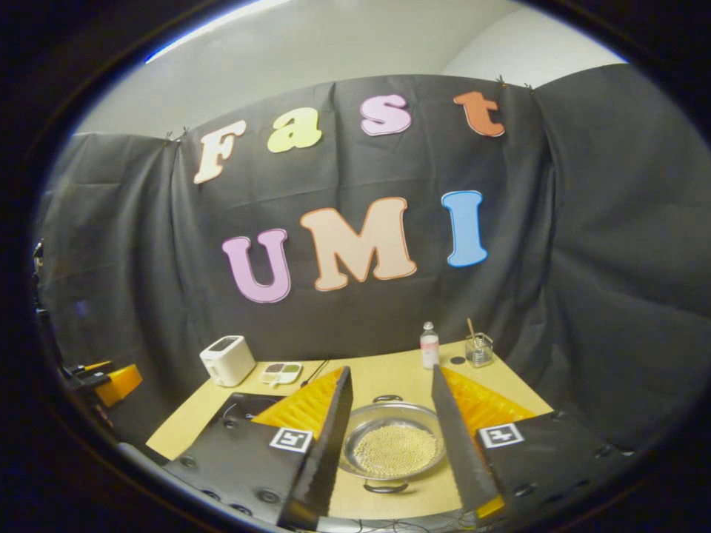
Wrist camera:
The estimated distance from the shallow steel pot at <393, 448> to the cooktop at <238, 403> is 48.8 centimetres.
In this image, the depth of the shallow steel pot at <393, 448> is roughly 37.7 centimetres.
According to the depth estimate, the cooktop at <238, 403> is 55.8 centimetres from the camera.
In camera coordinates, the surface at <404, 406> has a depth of 46.4 centimetres.
